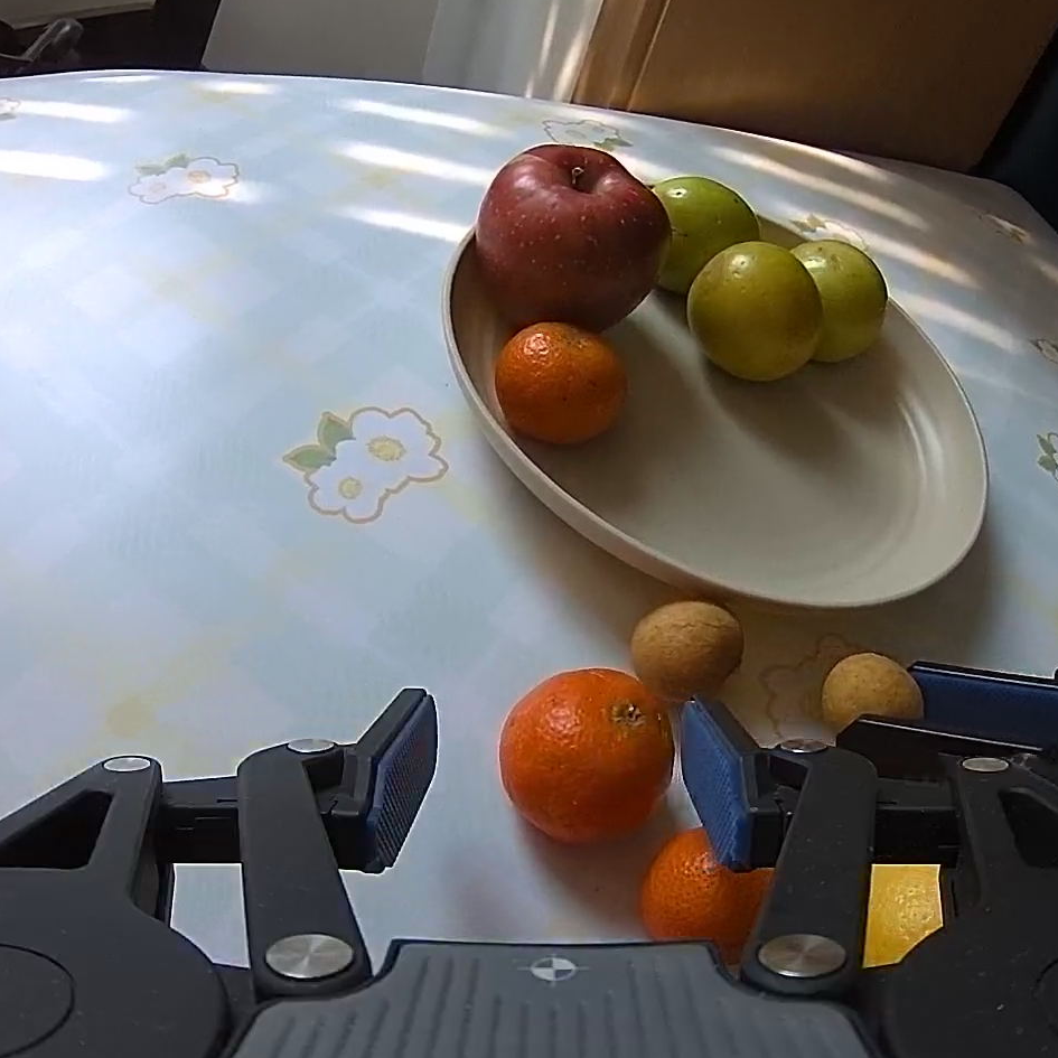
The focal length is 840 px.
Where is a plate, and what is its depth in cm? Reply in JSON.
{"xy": [829, 484], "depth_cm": 27.5}
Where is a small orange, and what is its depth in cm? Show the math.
Location: (561, 377)
Endpoints: (495, 371), (624, 396)
Apparent size = √((624 - 495)² + (396 - 371)²) = 131 px
True size ≈ 3.7 cm
Distance = focal length × true size / apparent size = 840 × 3.7 / 131 = 23.7 cm
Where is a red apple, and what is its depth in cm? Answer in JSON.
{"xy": [573, 241], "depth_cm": 23.5}
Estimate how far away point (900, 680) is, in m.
0.197
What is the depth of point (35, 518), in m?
0.192
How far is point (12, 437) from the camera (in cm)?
20.4
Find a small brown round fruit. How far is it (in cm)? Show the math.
Location: (685, 645)
Endpoints: (632, 661), (743, 637)
Apparent size = √((743 - 632)² + (661 - 637)²) = 114 px
True size ≈ 2.8 cm
Distance = focal length × true size / apparent size = 840 × 2.8 / 114 = 20.6 cm
